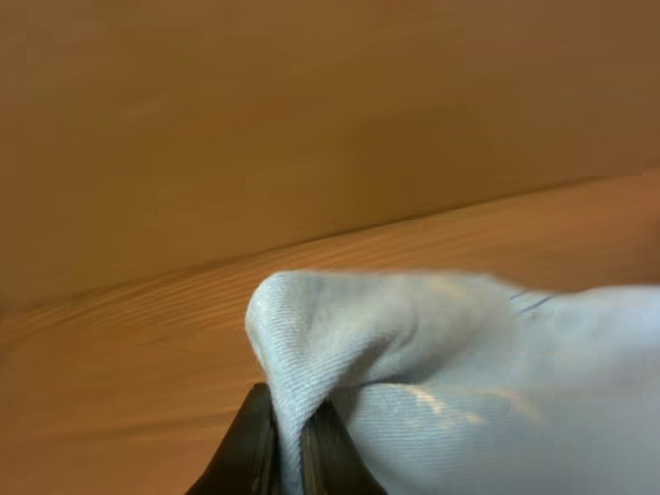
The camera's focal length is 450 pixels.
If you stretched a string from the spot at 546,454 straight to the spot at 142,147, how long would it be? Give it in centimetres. Close to 34.4 centimetres.
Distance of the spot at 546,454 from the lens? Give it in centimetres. Estimated at 28.1 centimetres.
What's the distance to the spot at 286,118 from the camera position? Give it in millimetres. Its depth is about 329 millimetres.
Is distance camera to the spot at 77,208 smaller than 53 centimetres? Yes
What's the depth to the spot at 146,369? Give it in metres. The depth is 0.442 metres.
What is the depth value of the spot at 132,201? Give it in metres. Looks like 0.379 metres.
